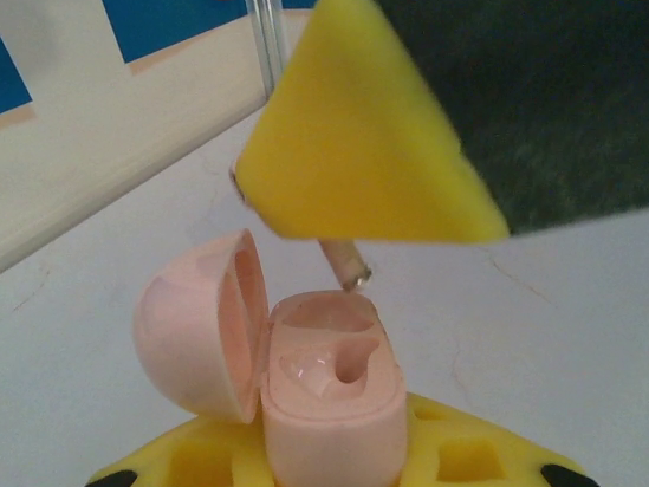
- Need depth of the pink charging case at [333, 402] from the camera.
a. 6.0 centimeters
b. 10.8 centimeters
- a
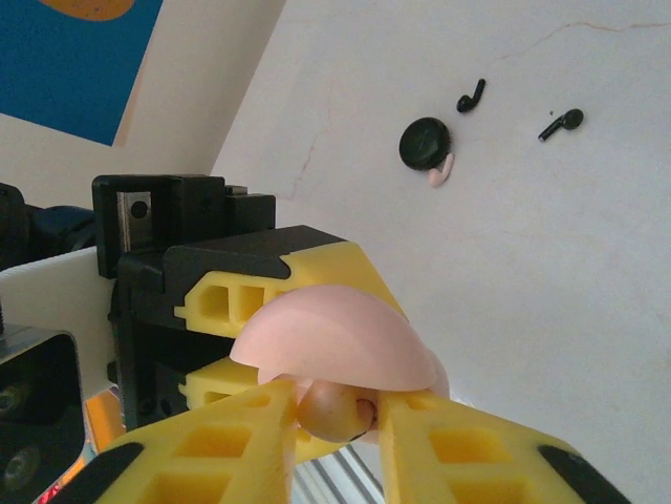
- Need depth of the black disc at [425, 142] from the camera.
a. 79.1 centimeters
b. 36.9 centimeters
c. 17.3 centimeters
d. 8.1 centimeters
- b
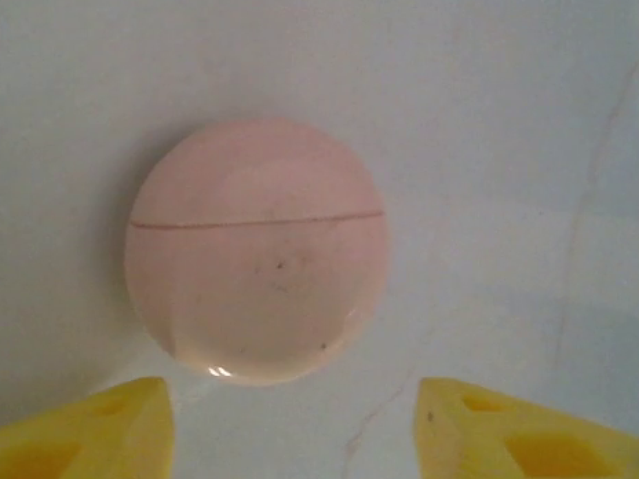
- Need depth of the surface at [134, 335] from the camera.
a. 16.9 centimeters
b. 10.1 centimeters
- b
